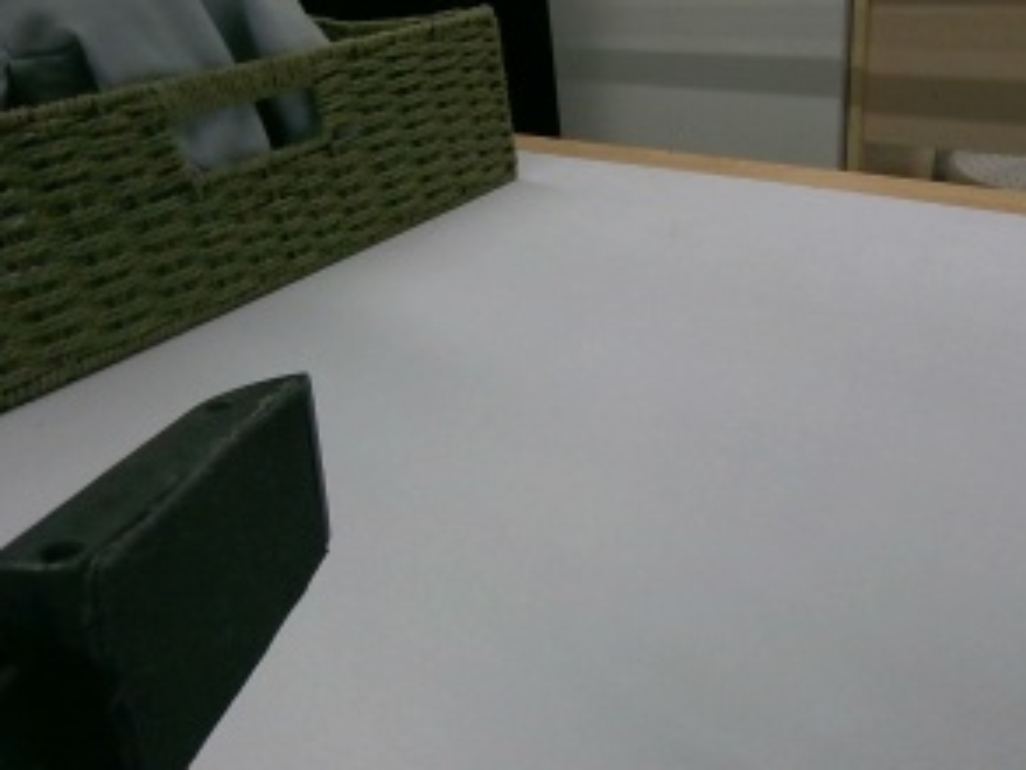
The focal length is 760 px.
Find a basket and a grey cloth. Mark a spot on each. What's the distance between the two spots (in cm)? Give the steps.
Basket: at (68, 246), depth ≈ 34.6 cm
Grey cloth: at (47, 12), depth ≈ 35.1 cm
Gap across the image ≈ 11.1 cm
Depth gap = 35.1 - 34.6 = 0.5 cm
Total distance = √(gap across the image² + depth gap²) = √(11.1² + 0.5²) = 11.1 cm
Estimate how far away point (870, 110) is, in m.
1.508
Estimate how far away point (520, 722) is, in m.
0.187
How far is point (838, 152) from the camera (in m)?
1.561
